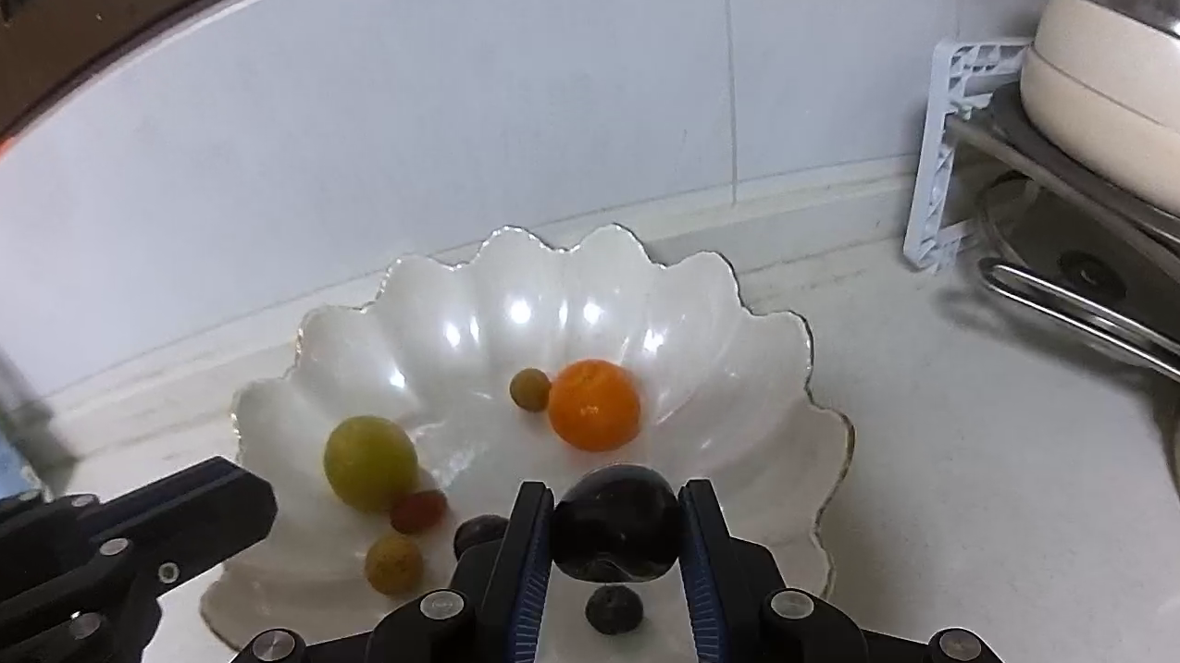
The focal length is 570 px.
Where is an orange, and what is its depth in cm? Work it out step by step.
Pixel: (595, 404)
Edge pixels: (547, 405), (641, 405)
Size in the image = 641 - 547 = 94 px
Physical size ~ 4.5 cm
Depth = focal length * physical size / size in the image = 570 * 4.5 / 94 = 27.3 cm
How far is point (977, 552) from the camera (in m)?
0.213
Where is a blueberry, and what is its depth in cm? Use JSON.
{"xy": [614, 610], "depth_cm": 20.6}
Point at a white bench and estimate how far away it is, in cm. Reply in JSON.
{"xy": [931, 393], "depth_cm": 28.5}
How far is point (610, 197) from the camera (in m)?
0.338
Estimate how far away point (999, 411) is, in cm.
26.8
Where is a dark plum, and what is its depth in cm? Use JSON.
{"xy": [618, 527], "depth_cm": 10.8}
